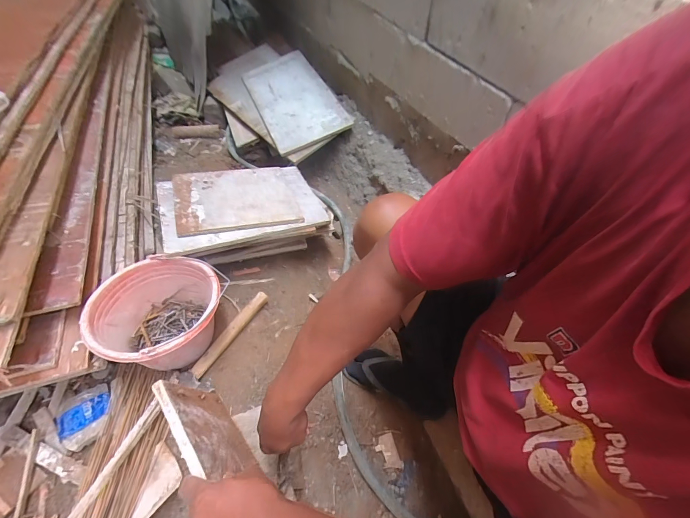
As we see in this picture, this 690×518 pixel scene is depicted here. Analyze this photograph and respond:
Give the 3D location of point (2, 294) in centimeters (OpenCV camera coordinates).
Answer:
(-57.5, 6.0, 51.7)

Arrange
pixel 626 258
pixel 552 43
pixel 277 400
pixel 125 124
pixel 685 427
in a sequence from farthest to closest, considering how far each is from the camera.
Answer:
pixel 125 124, pixel 552 43, pixel 277 400, pixel 626 258, pixel 685 427

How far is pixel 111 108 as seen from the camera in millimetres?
1094

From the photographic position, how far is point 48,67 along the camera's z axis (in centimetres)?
81.6

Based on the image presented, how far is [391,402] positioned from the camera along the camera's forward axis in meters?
0.726

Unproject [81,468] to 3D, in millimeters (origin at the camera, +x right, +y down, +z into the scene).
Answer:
(-502, 399, 588)

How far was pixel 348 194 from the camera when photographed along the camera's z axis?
1236 mm

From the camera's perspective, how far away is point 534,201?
0.756 ft

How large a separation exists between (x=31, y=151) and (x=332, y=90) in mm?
1003

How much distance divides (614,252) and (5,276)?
2.748 ft

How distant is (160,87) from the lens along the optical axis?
190.6cm

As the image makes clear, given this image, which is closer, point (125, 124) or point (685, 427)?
point (685, 427)

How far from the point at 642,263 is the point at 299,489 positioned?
646 mm

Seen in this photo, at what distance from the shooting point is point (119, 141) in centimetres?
105.3

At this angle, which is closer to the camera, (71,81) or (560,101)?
(560,101)

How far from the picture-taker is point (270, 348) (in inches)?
30.25

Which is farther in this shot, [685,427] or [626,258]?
[626,258]

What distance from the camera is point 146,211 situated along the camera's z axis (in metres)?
0.964

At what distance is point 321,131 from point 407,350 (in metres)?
0.899

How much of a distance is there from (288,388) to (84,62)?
124.2 cm

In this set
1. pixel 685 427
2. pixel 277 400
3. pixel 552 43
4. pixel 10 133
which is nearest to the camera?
pixel 685 427

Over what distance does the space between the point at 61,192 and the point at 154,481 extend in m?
0.658

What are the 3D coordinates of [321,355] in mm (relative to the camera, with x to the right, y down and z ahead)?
(-28, 114, 364)
